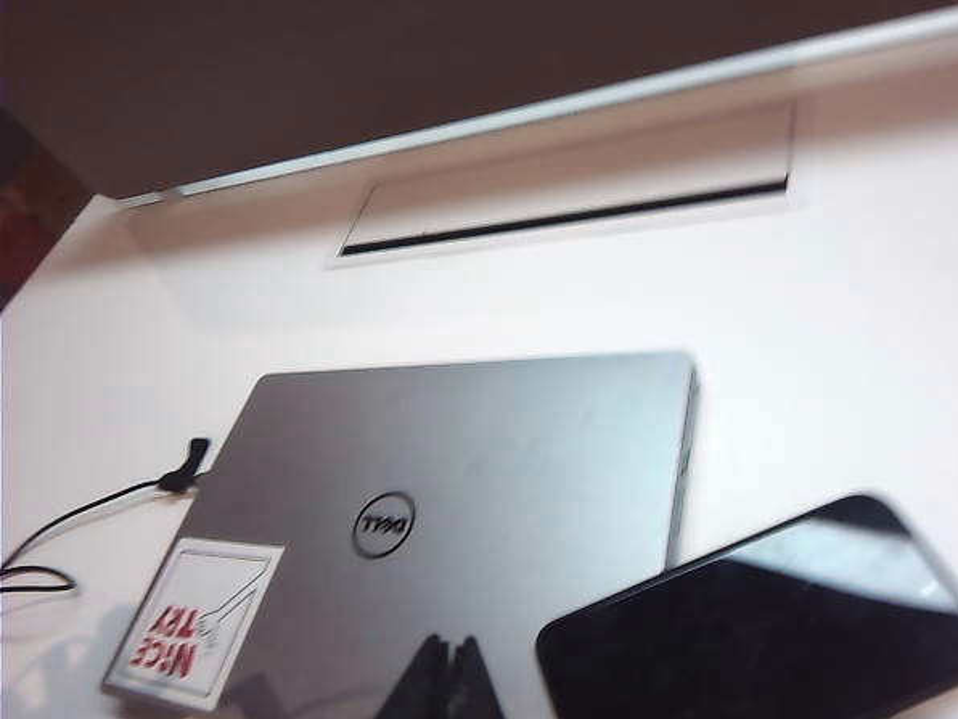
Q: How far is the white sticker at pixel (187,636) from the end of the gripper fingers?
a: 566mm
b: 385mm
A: b
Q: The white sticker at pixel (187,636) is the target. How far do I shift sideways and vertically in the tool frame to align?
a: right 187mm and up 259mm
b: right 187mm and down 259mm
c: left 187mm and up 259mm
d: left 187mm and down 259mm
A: d
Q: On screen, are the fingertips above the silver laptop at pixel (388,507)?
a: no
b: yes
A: a
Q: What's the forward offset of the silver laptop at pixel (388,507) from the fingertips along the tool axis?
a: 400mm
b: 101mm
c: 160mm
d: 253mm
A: d
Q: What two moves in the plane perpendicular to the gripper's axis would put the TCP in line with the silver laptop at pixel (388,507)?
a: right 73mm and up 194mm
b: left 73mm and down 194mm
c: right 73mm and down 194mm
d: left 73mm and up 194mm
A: b
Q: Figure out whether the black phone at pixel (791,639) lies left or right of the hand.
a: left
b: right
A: b
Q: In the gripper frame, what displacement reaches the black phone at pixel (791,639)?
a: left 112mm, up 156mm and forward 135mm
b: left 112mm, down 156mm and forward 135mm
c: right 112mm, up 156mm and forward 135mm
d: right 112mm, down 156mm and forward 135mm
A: d
